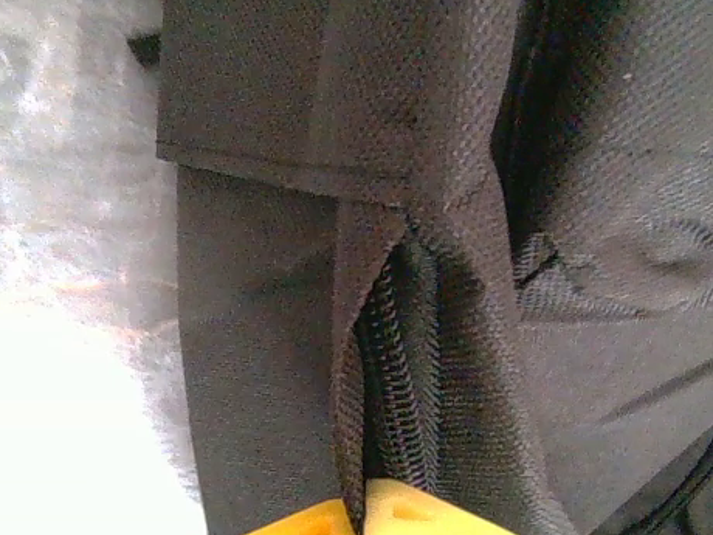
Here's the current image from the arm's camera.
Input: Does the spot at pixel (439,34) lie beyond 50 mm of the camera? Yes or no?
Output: Yes
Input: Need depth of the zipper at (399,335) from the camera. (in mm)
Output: 90 mm
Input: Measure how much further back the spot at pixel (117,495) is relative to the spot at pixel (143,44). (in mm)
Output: 28 mm
